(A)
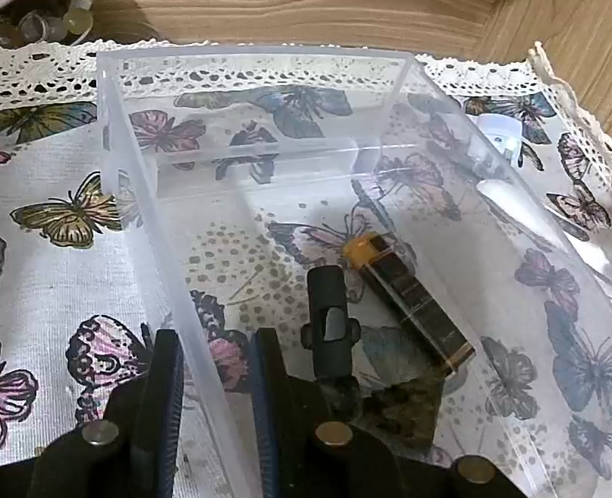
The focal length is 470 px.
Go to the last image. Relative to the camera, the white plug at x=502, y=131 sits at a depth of 311 millimeters.
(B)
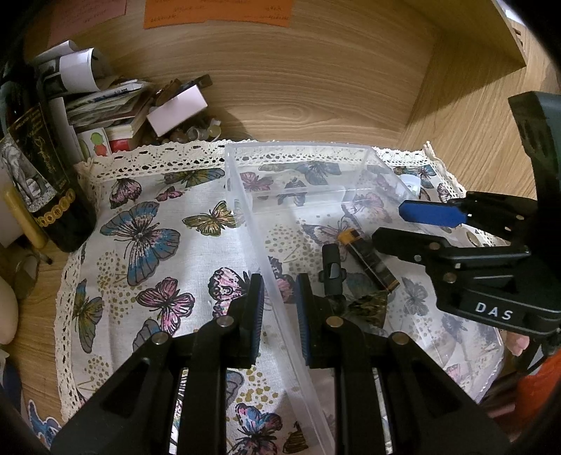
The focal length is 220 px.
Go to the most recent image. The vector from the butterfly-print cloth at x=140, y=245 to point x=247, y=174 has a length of 125 millimeters.
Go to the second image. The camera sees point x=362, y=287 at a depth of 189 millimeters.
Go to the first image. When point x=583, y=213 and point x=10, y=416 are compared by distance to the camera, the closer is point x=10, y=416.
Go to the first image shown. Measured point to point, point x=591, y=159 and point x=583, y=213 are 77 millimeters apart.
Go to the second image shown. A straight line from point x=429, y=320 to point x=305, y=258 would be 151 millimeters long.
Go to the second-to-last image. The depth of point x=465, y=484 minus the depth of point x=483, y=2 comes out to -361 millimeters.
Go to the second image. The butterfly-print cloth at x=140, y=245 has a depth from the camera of 174 millimeters.
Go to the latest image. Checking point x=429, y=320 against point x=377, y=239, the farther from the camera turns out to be point x=429, y=320.
